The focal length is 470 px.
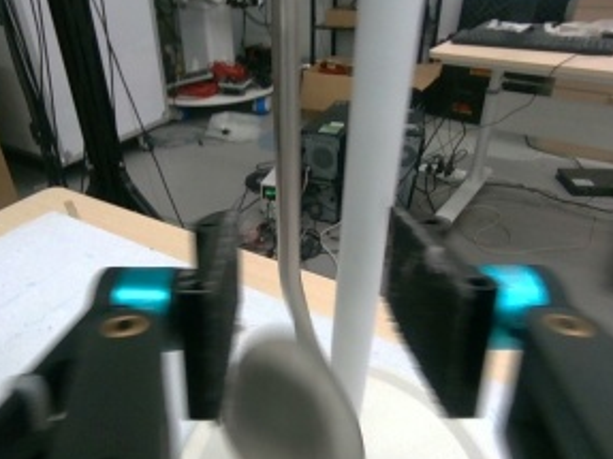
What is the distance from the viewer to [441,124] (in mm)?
2560

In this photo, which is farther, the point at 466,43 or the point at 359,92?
the point at 466,43

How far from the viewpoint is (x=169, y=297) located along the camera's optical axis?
7.8 centimetres

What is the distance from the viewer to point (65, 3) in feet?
3.739

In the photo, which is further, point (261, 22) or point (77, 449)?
point (261, 22)

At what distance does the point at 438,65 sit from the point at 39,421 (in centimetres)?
275.6

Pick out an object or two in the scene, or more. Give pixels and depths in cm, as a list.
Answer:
- black keyboard (552, 41): 137.8 cm

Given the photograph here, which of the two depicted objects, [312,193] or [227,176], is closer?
[312,193]

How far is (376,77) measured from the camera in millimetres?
143

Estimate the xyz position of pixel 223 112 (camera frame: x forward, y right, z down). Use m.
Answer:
(2.913, -0.532, -0.745)

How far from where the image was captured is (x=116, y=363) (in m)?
0.059

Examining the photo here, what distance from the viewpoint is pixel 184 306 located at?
0.253 ft

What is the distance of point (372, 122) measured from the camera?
0.493 feet

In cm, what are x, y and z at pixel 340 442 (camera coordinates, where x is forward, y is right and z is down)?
(10.3, 0.7, 4.7)

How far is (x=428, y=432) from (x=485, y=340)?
0.280 m

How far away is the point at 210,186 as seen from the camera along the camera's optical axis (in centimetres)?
216.6

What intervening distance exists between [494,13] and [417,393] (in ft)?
8.069

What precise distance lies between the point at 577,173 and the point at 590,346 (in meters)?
2.246
